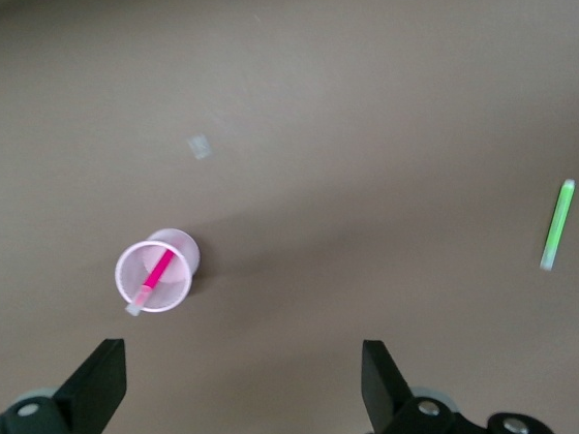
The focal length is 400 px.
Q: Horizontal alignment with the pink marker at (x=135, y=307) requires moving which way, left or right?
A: left
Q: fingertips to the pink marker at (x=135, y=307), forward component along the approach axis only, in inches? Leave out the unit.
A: 12.2
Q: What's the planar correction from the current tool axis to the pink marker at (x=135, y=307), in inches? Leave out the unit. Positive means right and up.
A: [-6.0, -3.8]
